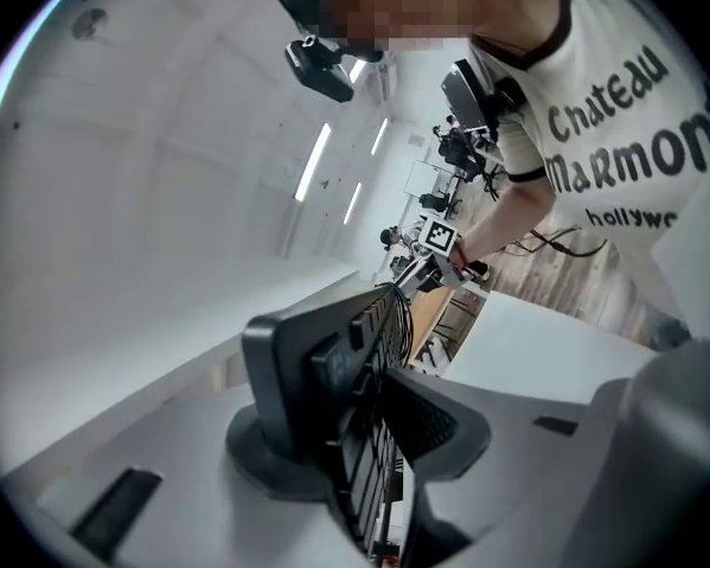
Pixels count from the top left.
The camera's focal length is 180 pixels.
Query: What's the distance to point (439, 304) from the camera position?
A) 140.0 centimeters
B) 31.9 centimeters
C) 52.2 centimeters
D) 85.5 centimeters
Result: A
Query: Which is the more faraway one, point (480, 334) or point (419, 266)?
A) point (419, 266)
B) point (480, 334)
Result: B
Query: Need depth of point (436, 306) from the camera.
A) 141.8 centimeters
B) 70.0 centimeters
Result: A
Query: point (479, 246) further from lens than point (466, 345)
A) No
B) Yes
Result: A
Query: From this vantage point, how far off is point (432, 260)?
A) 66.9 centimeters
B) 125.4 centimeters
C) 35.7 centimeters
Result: C
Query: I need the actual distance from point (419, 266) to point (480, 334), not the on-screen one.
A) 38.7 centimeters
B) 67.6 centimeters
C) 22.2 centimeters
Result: B
